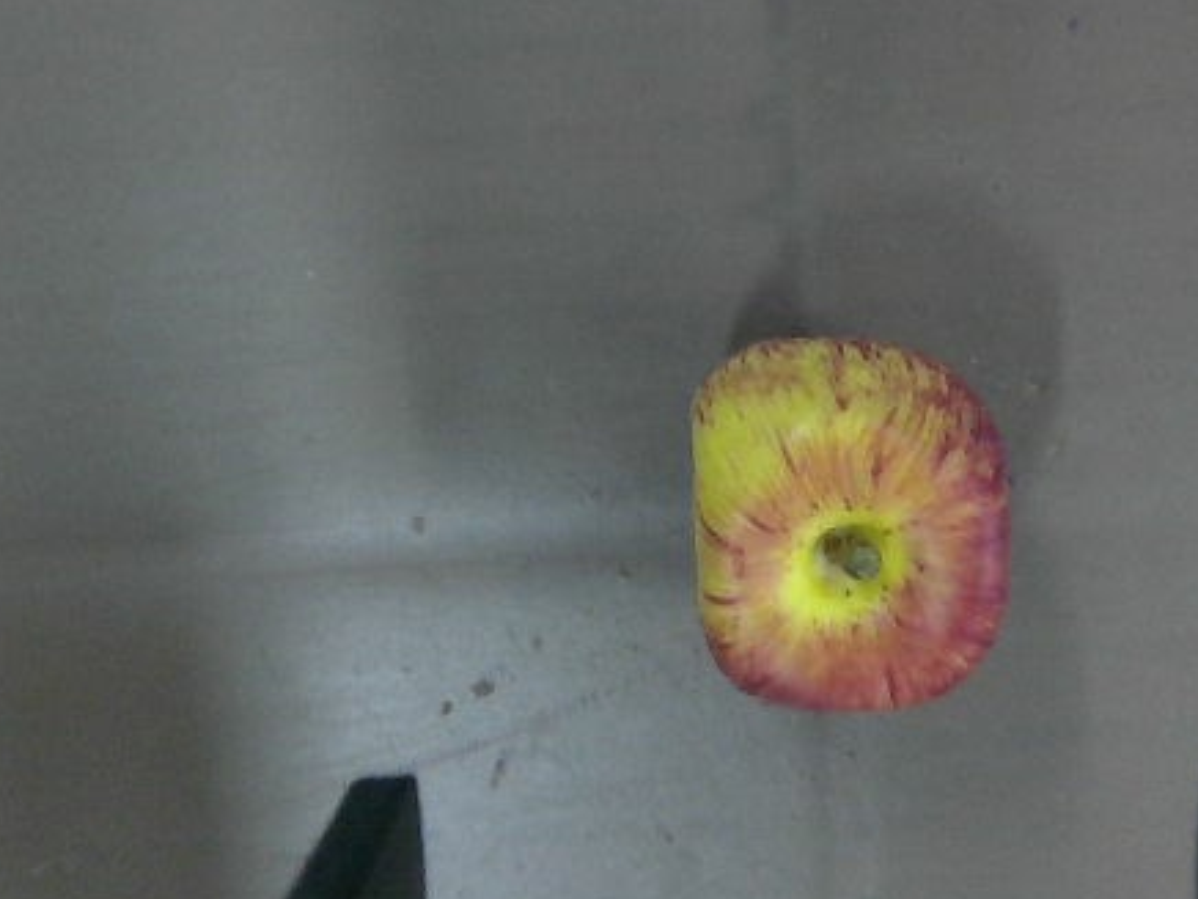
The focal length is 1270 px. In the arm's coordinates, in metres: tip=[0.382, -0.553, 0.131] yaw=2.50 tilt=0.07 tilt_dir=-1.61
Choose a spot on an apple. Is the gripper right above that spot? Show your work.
Apple: pixel (853, 465)
Going straight down, the gripper lands at: (794, 661)
Offset right in the picture ≈ 0.010 m
Offset up in the picture ≈ 0.035 m
Picture right, in the arm's axes = (cos(yaw), sin(yaw)) = (cos(2.50), sin(2.50)) = (-0.801, 0.598)
Picture up, in the arm's axes = (-sin(yaw), cos(yaw)) = (-0.598, -0.801)
Move = offset right × picture right + offset up × picture up = 0.010 × (-0.801, 0.598) + 0.035 × (-0.598, -0.801) = (-0.029, -0.022) m
Target = tip + move = (0.382, -0.553) + (-0.029, -0.022) = (0.353, -0.575) m
Distance to move = √((-0.029)² + (-0.022)²) = 0.036 m
Lined up (within 0.02 m)? 0.036 ≥ 0.02, so no
